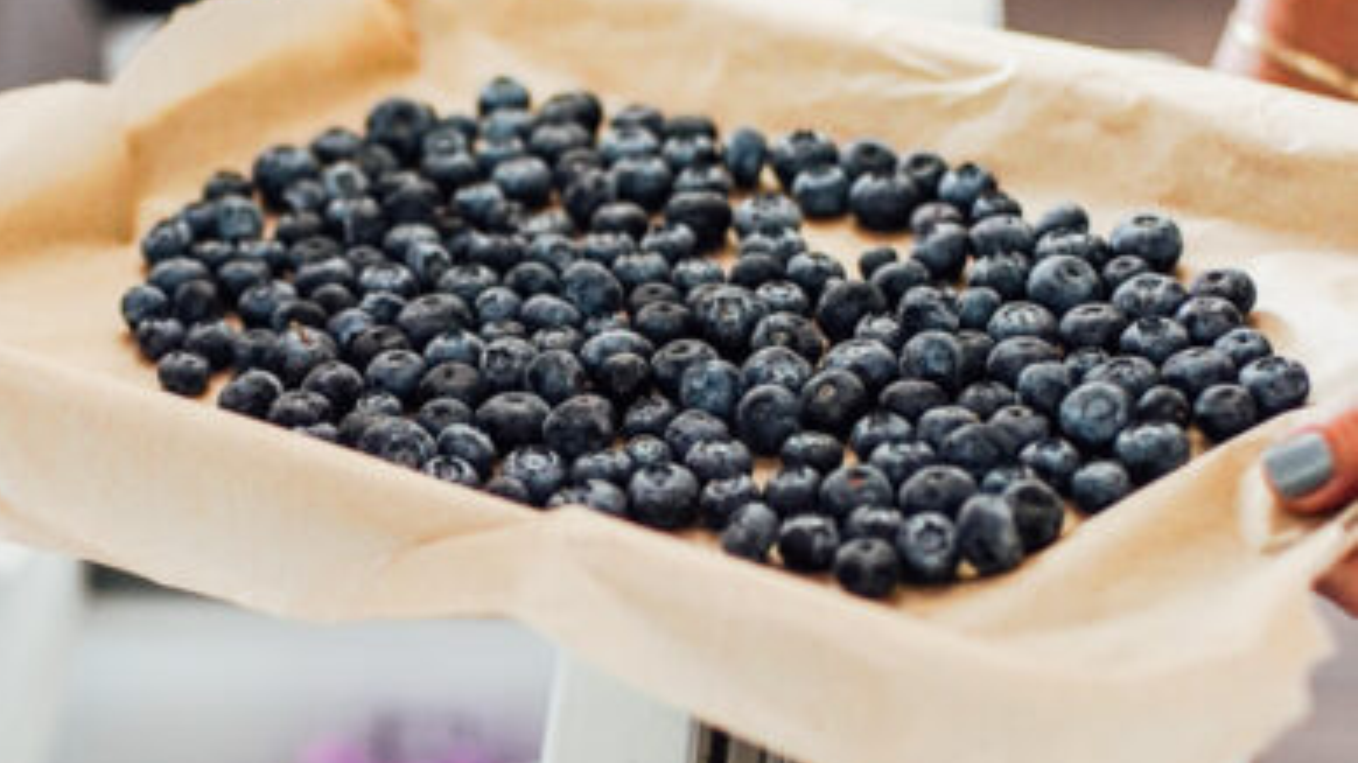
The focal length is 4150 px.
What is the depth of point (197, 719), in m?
1.16
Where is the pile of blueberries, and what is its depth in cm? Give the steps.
Location: (701, 330)
Opposite edges: (145, 257), (1289, 404)
Size in pixels = √((1289 - 145)² + (404 - 257)²) = 1153 px
Real size ≈ 26.0 cm
Depth = focal length · real size / size in pixels = 4150 · 26.0 / 1153 = 93.6 cm
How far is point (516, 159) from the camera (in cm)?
102.2
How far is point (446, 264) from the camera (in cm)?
97.8
